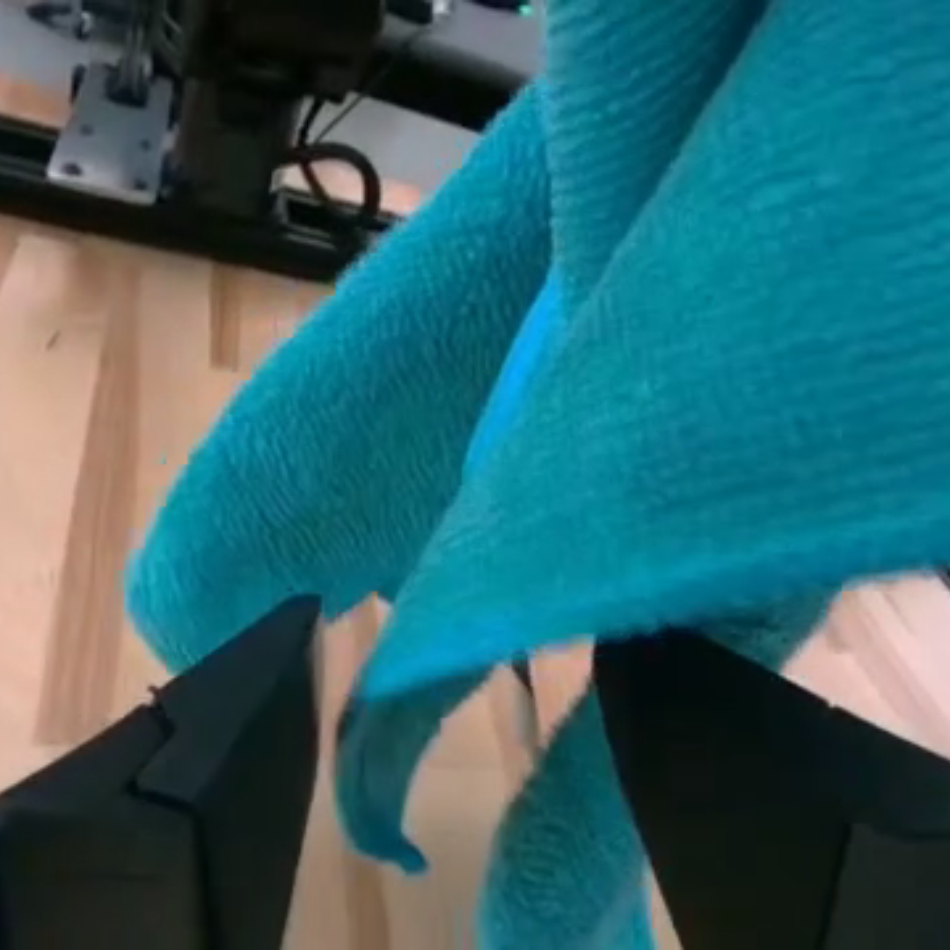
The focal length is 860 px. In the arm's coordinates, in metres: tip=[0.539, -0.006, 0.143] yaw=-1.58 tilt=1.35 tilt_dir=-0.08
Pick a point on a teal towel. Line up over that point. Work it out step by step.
Teal towel: pixel (861, 373)
Where the gripper would land: (463, 632)
Gap right in the image ≈ 0.008 m
Gap up in the image ≈ -0.026 m (measured parallel to the ground, though from here the point appears above the landing spot)
Image right, in the arm's axes = (cos(yaw), sin(yaw)) = (cos(-1.58), sin(-1.58)) = (-0.009, -1.000)
Image up, in the arm's axes = (-sin(yaw), cos(yaw)) = (1.000, -0.009)
Move = gap right · image right + gap up · image up = 0.008 · (-0.009, -1.000) + (-0.026) · (1.000, -0.009) = (-0.026, -0.008) m
New position = tip + move = (0.539, -0.006) + (-0.026, -0.008) = (0.513, -0.014) m
Distance to move = √((-0.026)² + (-0.008)²) = 0.027 m
Lined up to begin with (within 0.02 m)? 0.027 ≥ 0.02, so no
